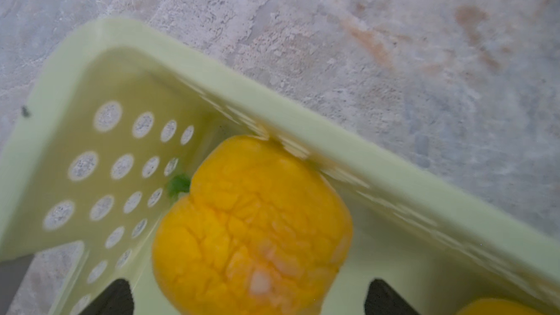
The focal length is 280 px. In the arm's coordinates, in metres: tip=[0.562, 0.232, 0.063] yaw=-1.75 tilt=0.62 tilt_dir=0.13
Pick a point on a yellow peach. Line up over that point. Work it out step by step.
Yellow peach: at (249, 232)
Where the gripper would land: (253, 296)
Error right in the image ≈ 0.002 m
Error up in the image ≈ 0.022 m
Image right, in the arm's axes = (cos(yaw), sin(yaw)) = (cos(-1.75), sin(-1.75)) = (-0.178, -0.984)
Image up, in the arm's axes = (-sin(yaw), cos(yaw)) = (0.984, -0.178)
Move = error right × image right + error up × image up = 0.002 × (-0.178, -0.984) + 0.022 × (0.984, -0.178) = (0.021, -0.006) m
Target = tip + move = (0.562, 0.232) + (0.021, -0.006) = (0.583, 0.226) m
Distance to move = √(0.021² + (-0.006)²) = 0.022 m
Already lined up (within 0.02 m)? 0.022 ≥ 0.02, so no
